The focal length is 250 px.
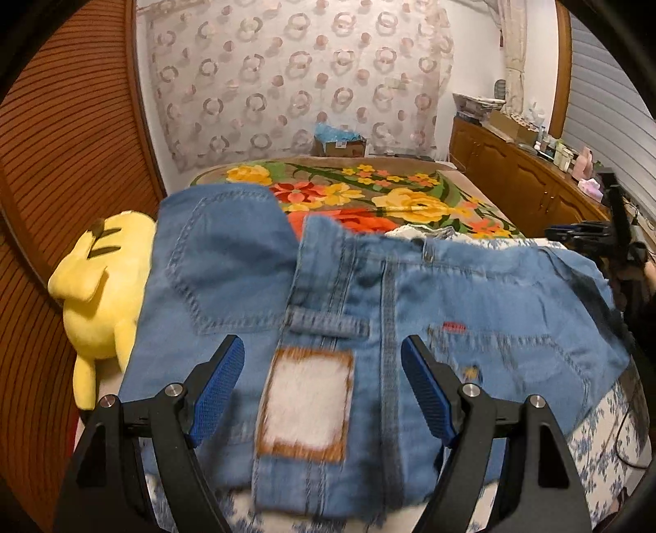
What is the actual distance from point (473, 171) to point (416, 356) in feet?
6.67

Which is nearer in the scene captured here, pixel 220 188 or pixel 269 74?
pixel 220 188

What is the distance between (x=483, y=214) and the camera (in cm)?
89.4

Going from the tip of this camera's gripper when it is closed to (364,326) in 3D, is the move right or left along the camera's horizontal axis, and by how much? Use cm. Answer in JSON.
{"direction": "right", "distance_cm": 2.8}

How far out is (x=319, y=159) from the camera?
3.832 feet

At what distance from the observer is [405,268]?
186 millimetres

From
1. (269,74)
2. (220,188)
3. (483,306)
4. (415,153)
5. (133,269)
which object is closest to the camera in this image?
(483,306)

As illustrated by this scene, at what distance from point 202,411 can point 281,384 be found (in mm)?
78

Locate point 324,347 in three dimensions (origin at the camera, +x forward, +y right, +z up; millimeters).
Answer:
(155, 1, -44)

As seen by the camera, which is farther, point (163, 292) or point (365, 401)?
point (163, 292)

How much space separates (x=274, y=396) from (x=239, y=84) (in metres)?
1.91

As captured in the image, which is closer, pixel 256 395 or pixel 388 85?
pixel 256 395

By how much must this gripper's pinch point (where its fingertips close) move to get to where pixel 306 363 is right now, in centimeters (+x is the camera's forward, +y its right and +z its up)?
(1.7, -0.9, -1.8)

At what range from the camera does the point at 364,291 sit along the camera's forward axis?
0.571 ft

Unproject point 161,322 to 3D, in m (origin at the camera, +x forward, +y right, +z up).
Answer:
(0.165, -0.123, -0.035)

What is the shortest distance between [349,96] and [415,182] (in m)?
1.00

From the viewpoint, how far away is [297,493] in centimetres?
9.7

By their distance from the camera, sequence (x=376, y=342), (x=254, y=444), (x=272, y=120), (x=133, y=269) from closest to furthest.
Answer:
(x=254, y=444)
(x=376, y=342)
(x=133, y=269)
(x=272, y=120)

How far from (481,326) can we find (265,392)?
0.17m

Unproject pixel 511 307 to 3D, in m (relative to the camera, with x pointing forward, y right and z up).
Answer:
(0.195, 0.184, -0.030)

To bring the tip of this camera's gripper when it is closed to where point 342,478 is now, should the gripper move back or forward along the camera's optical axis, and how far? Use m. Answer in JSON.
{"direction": "back", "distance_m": 0.026}

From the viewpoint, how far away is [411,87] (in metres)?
1.43

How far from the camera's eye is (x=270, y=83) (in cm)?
135.5

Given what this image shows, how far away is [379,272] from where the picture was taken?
0.585ft

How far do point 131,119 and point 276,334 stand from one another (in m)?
1.03

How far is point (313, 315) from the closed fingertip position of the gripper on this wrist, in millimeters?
34

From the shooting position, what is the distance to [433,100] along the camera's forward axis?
1488 millimetres
